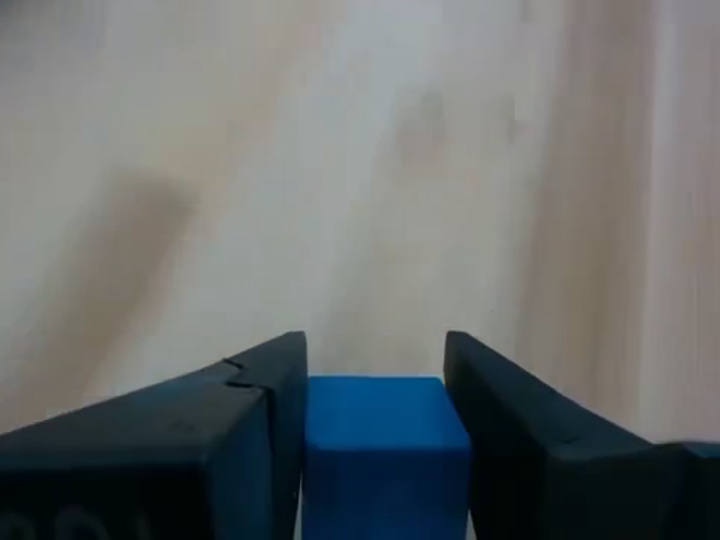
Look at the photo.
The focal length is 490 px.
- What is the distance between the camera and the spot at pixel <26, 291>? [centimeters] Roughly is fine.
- approximately 13 cm
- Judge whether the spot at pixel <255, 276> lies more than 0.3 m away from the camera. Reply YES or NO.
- NO
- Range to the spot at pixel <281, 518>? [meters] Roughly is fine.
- approximately 0.07 m
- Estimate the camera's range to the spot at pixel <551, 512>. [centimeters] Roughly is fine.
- approximately 6 cm
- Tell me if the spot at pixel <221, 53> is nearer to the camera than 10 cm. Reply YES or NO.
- NO
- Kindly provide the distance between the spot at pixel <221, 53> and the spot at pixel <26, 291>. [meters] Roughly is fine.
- approximately 0.11 m
